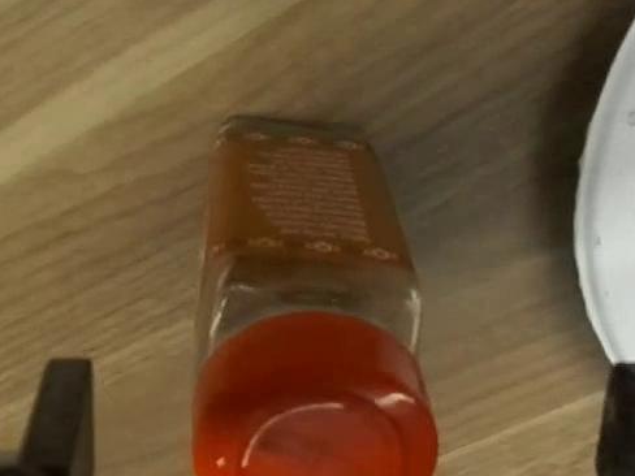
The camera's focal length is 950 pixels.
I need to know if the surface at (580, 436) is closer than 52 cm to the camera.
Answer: yes
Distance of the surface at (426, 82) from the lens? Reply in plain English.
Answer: The estimated depth of the surface at (426, 82) from the camera is 25.1 cm.
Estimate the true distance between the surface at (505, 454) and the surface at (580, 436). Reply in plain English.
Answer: A straight line from the surface at (505, 454) to the surface at (580, 436) would be 2.3 cm long.
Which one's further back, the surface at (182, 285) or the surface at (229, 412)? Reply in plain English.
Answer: Between the surface at (229, 412) and the surface at (182, 285), the one that lies farther from the camera is the surface at (182, 285).
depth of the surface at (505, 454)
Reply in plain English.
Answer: From the lens, the surface at (505, 454) is about 31.6 cm away.
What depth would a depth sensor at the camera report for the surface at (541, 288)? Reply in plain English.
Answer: Relative to the camera, the surface at (541, 288) sits at a depth of 28.5 cm.
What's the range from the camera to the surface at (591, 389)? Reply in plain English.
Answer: The surface at (591, 389) sits 30.5 cm from the camera.
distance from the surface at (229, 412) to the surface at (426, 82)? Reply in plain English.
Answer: Between the surface at (229, 412) and the surface at (426, 82), the distance is 12.0 cm.
